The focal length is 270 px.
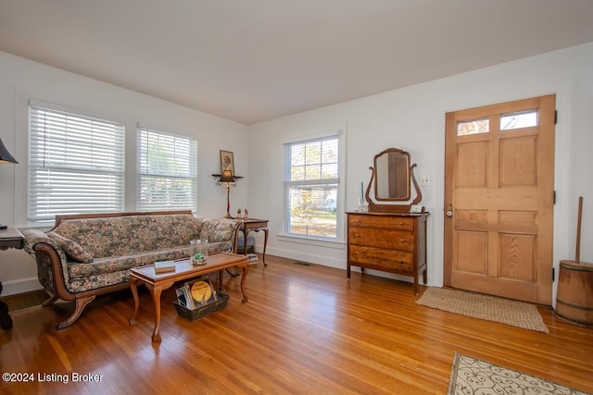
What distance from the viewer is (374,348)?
194 centimetres

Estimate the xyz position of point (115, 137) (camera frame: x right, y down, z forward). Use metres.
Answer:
(-2.46, -0.82, 3.61)

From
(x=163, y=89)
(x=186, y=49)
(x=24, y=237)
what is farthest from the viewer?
(x=163, y=89)

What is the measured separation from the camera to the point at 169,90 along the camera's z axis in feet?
12.2

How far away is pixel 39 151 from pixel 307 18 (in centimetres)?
325

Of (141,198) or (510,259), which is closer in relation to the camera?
(510,259)

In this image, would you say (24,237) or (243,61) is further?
(243,61)

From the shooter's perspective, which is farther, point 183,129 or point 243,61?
point 183,129

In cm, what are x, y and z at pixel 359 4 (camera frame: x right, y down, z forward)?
(48, -149, 205)

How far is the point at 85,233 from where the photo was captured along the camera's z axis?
9.70 feet

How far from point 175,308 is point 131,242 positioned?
3.91 feet

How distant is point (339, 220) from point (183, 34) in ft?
10.1

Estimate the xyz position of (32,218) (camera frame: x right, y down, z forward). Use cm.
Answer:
(-292, 24, 295)

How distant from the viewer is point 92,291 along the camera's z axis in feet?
7.78

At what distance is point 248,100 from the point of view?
4.07 meters

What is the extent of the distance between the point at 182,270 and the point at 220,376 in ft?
3.17

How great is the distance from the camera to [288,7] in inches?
82.7

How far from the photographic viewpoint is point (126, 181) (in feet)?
12.1

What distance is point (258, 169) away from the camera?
5.31 meters

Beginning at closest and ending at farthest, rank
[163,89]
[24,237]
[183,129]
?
[24,237] < [163,89] < [183,129]

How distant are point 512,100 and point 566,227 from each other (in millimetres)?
1393

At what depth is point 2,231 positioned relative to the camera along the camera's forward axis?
225 cm

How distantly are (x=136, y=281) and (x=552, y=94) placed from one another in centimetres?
435
